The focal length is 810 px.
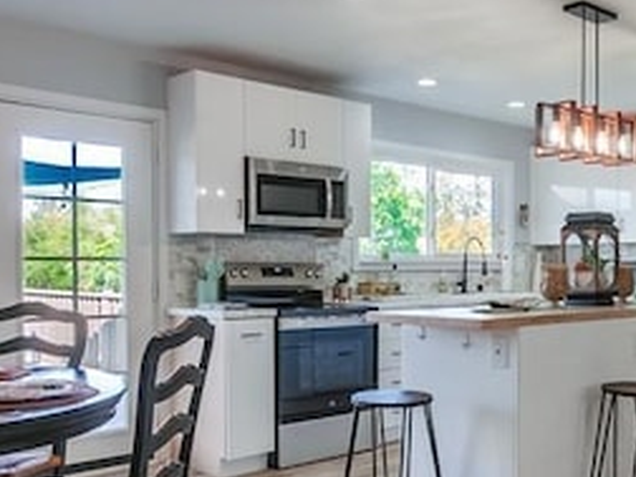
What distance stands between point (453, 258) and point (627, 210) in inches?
58.3

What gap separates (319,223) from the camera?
5183mm

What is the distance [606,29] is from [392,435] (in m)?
2.77

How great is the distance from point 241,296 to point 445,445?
1971mm

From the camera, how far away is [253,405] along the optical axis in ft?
14.9

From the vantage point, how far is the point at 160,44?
477 cm

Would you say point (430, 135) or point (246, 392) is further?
point (430, 135)

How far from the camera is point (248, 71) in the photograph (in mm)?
5326

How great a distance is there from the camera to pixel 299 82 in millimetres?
5510

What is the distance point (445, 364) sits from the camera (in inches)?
128

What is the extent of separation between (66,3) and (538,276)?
14.8 feet

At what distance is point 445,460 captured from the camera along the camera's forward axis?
10.7 ft

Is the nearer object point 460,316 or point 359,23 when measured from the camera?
point 460,316

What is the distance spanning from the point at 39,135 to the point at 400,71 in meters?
2.16

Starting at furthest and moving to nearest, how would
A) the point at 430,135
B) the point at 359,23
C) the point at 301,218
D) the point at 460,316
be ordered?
the point at 430,135
the point at 301,218
the point at 359,23
the point at 460,316

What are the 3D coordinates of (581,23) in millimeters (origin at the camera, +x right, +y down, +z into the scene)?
(1347, -1091, 4003)

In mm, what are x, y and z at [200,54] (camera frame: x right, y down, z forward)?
(-661, -1077, 4969)

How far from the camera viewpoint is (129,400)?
4.82 m

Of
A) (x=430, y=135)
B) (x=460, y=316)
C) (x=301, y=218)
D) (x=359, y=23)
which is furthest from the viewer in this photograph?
(x=430, y=135)

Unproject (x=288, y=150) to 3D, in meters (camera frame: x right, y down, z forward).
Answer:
(-0.15, -0.54, 5.07)

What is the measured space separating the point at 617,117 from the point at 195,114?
2326mm

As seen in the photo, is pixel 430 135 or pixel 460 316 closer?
pixel 460 316

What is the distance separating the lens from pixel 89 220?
466 cm
